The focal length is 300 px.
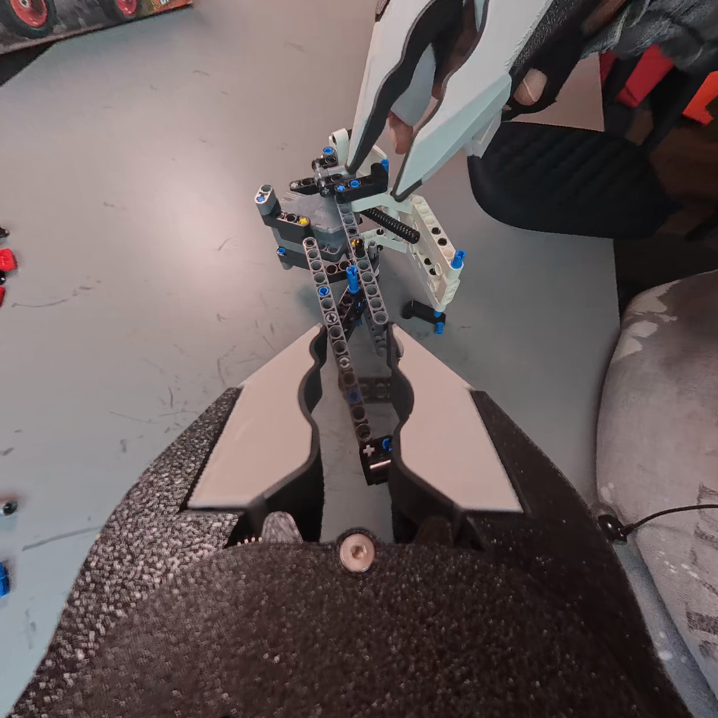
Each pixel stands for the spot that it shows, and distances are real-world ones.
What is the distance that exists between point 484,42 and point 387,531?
24.2 cm

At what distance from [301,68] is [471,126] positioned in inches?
12.08

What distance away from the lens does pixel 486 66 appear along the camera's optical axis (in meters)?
0.13

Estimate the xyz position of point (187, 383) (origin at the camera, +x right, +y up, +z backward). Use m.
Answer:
(-0.111, -0.016, -0.195)

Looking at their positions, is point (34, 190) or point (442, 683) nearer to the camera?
point (442, 683)

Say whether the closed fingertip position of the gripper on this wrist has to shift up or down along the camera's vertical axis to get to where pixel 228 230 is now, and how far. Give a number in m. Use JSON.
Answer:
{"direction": "up", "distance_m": 0.089}

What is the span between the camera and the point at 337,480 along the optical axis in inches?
7.17

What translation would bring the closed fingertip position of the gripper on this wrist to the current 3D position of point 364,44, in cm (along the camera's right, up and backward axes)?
(0.6, 36.1, -20.7)

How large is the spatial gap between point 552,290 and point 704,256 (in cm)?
27.4

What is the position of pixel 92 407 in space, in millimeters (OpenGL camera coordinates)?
(-163, -30, -185)

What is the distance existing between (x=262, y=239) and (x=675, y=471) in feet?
0.99

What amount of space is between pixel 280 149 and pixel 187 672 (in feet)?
1.13

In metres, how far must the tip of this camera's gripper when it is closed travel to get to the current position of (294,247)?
0.07

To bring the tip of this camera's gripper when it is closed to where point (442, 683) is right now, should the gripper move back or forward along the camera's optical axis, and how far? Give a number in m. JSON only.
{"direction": "back", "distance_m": 0.114}

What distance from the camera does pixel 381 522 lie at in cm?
17.6

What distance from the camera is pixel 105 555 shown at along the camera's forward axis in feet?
0.18

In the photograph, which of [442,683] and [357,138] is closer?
[442,683]

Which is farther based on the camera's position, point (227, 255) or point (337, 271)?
point (227, 255)

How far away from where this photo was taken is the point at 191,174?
261 millimetres

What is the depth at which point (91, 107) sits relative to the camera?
27.9cm

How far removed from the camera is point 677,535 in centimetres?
14.7

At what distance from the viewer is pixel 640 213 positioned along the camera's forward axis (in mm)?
266

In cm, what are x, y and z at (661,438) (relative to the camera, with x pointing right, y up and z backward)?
(17.3, -4.5, -17.2)

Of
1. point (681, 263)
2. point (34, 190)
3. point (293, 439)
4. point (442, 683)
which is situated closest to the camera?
point (442, 683)

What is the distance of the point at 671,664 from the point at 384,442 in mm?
196

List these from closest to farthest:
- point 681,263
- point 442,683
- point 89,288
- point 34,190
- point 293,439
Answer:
point 442,683 < point 293,439 < point 89,288 < point 34,190 < point 681,263

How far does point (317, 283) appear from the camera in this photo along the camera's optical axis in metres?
0.15
